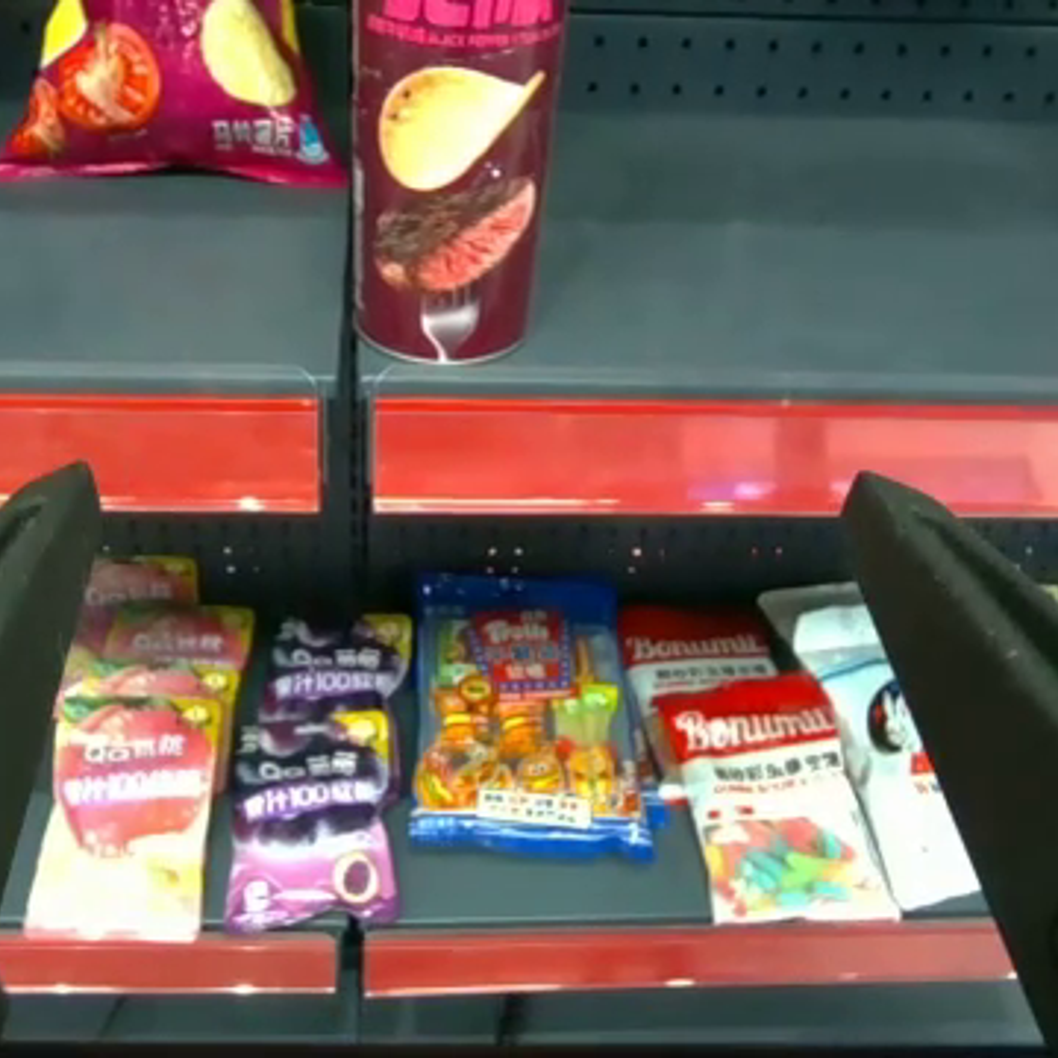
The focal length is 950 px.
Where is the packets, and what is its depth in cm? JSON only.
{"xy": [539, 721], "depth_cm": 68.2}
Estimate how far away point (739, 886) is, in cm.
62.7
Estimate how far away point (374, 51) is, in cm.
28.5
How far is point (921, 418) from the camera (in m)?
0.328
